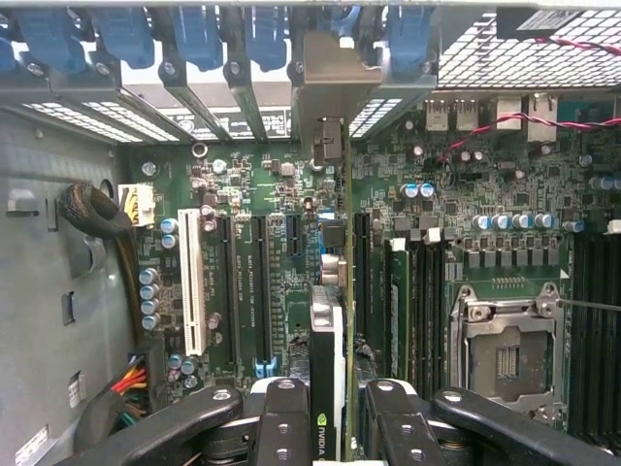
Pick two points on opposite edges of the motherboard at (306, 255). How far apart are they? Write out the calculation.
True size ≈ 27.5 cm
Edges: (139, 244), (573, 274)
Size in pixels = sqrt((573 - 139)^2 + (274 - 244)^2) = 435 px
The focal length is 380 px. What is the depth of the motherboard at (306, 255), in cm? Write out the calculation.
Depth = focal length * true size / size in pixels = 380 * 27.5 / 435 = 24.0 cm
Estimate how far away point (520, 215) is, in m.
0.240
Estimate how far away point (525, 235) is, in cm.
24.1
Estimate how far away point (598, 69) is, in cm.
17.3
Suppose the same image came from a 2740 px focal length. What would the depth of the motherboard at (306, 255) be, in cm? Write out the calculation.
Depth = focal length * true size / size in pixels = 2740 * 27.5 / 435 = 173.2 cm
